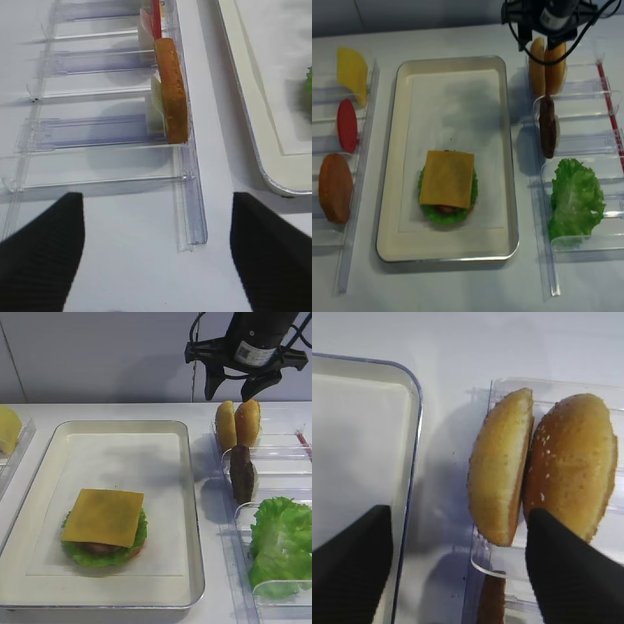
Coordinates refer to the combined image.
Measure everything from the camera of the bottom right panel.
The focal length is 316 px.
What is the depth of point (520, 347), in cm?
25.1
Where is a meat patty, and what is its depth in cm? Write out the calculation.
Location: (493, 599)
Edge pixels: (480, 599), (504, 600)
Size in pixels = sqrt((504 - 480)^2 + (600 - 599)^2) = 24 px
Physical size: about 1.4 cm
Distance from the camera = focal length * physical size / size in pixels = 316 * 1.4 / 24 = 18.4 cm
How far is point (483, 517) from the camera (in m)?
0.17
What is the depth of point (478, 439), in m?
0.17
